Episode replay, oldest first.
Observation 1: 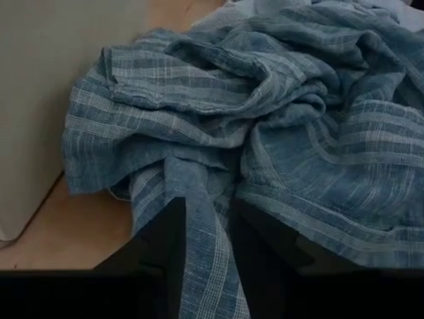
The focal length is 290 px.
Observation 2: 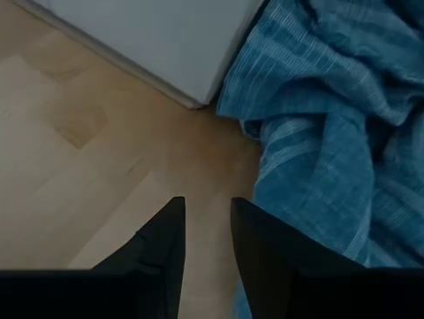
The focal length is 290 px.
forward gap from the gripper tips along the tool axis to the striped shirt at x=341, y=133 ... 5 centimetres
